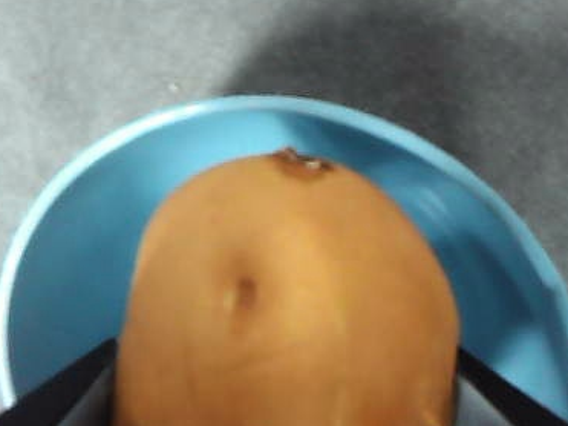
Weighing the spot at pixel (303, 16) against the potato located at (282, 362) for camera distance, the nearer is the potato located at (282, 362).
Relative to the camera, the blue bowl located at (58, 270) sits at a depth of 0.146 m.
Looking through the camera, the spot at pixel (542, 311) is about 0.135 m away.
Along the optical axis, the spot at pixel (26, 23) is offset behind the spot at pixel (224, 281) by 0.086 m.
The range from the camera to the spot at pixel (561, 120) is 0.161 m.
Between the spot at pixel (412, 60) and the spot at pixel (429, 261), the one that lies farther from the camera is the spot at pixel (412, 60).
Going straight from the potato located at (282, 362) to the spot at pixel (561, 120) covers 0.105 m.
